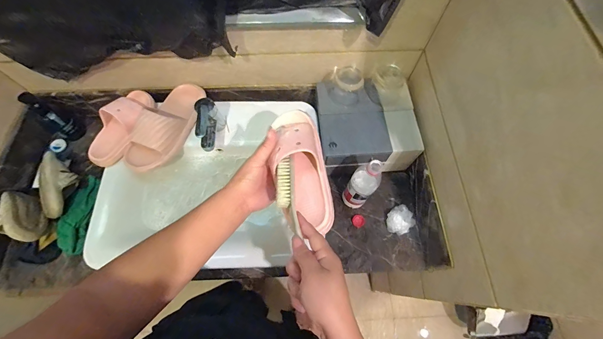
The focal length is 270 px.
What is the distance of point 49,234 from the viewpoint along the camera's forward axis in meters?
0.69

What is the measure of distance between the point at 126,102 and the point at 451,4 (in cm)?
78.8

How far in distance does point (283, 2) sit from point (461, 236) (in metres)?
0.71

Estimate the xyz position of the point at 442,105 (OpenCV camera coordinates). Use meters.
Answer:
(0.326, -0.149, 0.626)

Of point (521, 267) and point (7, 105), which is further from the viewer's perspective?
point (7, 105)

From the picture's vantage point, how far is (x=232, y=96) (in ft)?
2.62

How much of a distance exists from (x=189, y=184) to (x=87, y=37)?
1.276 ft

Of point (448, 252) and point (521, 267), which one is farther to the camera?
point (448, 252)

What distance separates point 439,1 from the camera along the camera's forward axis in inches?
22.33

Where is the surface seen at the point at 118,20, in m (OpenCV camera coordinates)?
(-0.359, -0.293, 0.532)

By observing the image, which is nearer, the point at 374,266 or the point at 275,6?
the point at 275,6

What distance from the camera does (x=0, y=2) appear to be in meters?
0.49

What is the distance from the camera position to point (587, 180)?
0.31m

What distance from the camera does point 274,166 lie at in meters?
0.41

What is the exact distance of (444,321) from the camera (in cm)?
121.8

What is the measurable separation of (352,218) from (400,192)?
0.16 meters

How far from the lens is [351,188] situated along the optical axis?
65.6 centimetres

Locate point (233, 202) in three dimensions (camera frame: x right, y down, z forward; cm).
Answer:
(-10.2, 5.0, 40.5)

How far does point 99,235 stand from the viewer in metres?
0.64

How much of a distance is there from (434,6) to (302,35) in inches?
11.36

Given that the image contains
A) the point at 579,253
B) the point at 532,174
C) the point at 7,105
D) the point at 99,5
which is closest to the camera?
the point at 579,253

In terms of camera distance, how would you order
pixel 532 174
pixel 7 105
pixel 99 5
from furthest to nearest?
pixel 7 105
pixel 99 5
pixel 532 174

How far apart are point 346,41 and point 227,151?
0.42 meters
